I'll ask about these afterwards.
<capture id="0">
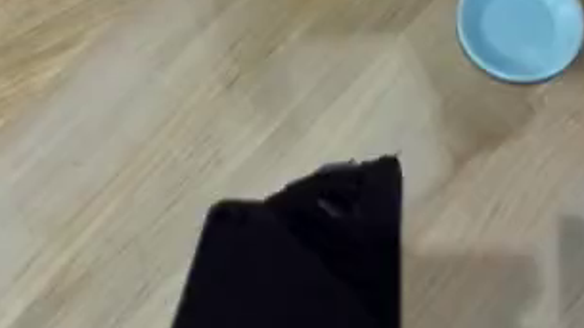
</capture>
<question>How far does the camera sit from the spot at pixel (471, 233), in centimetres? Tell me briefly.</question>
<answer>About 39.4cm from the camera.</answer>
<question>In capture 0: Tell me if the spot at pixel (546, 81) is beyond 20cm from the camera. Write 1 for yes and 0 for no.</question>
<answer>1</answer>
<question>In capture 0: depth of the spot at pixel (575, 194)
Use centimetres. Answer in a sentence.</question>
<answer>That's 39.1cm.</answer>
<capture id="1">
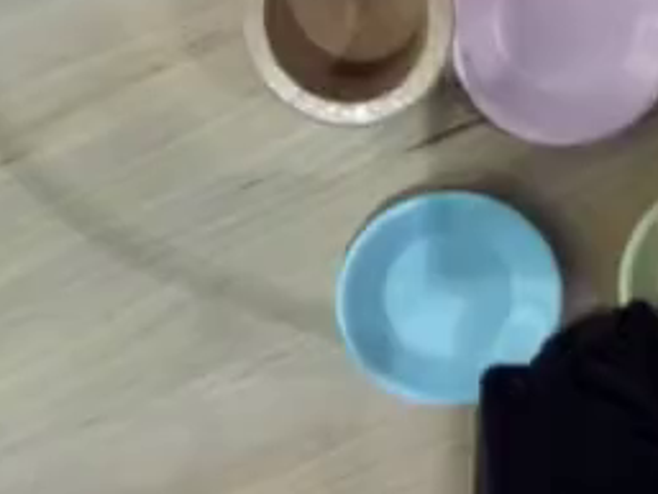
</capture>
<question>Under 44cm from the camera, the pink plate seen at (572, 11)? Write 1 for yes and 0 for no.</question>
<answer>1</answer>
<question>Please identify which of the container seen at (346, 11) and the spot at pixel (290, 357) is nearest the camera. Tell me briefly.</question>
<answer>Going with the container seen at (346, 11).</answer>
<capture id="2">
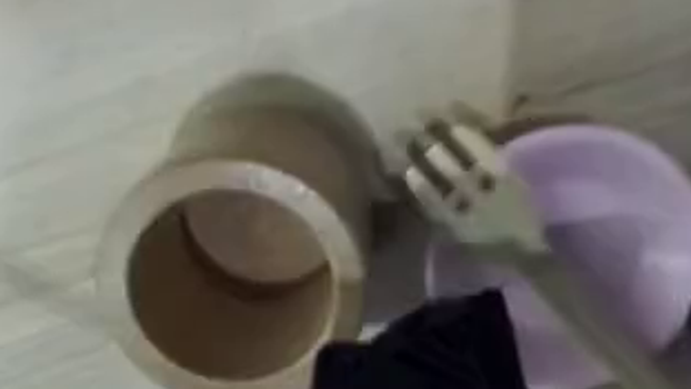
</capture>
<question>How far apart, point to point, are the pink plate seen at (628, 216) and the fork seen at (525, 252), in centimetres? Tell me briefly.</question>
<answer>Straight line: 3.2cm.</answer>
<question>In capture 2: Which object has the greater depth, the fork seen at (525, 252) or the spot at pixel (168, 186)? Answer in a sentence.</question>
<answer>The more distant is the fork seen at (525, 252).</answer>
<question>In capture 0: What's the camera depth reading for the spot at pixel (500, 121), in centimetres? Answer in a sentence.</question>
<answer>It's roughly 40.6cm from the lens.</answer>
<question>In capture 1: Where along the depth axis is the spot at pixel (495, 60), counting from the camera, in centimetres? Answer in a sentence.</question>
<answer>The depth is 30.0cm.</answer>
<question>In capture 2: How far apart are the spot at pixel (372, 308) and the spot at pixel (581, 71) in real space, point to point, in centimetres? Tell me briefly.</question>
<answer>roughly 8.9cm</answer>
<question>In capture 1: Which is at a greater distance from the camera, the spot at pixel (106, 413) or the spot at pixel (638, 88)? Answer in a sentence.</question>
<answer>The spot at pixel (106, 413) is farther.</answer>
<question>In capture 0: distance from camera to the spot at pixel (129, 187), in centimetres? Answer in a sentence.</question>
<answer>The depth is 42.5cm.</answer>
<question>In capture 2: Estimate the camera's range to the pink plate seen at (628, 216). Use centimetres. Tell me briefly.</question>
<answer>About 21.9cm from the camera.</answer>
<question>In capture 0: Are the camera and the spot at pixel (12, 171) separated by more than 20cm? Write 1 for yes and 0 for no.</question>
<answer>1</answer>
